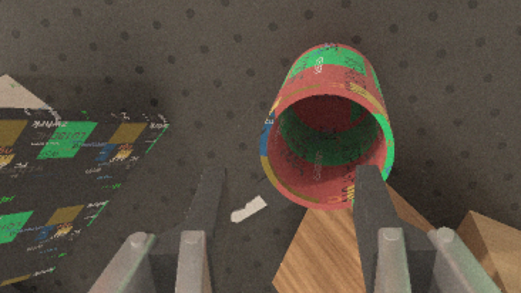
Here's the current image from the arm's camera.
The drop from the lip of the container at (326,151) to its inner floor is 0.086m.
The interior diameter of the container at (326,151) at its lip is 0.048m.
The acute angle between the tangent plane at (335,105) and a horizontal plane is 0 deg.
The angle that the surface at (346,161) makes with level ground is 89 deg.
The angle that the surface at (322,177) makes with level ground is 90 deg.
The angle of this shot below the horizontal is 65 deg.
